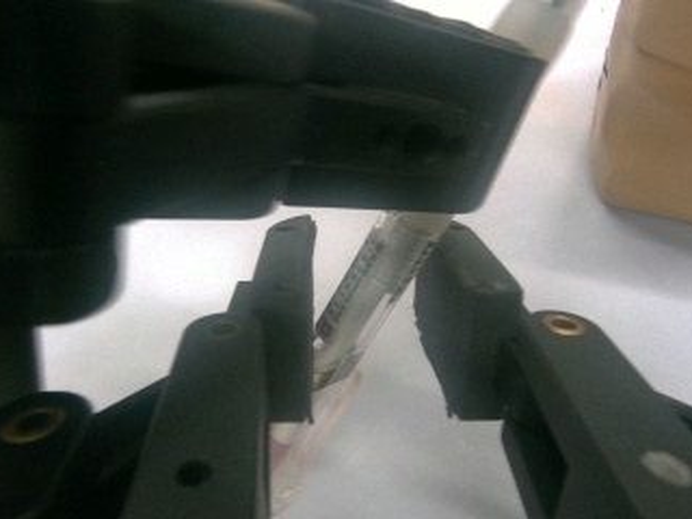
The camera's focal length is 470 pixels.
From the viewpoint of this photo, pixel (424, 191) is 2.6 in away.
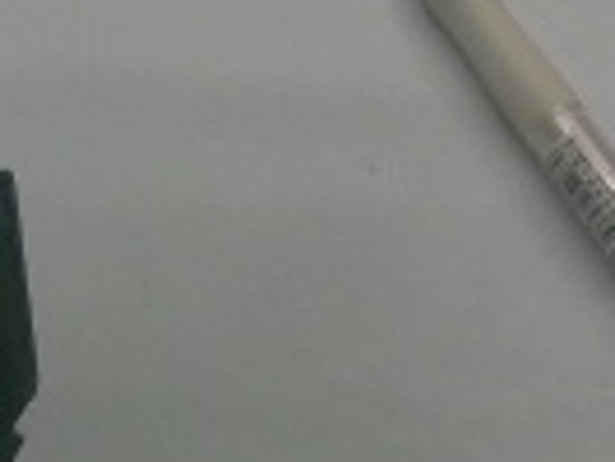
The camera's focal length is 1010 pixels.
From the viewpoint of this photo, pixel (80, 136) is 6.7 in away.
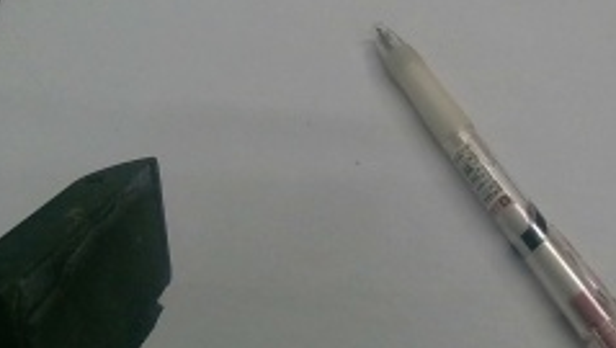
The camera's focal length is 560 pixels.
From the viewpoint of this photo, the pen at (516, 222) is 6.1 in away.
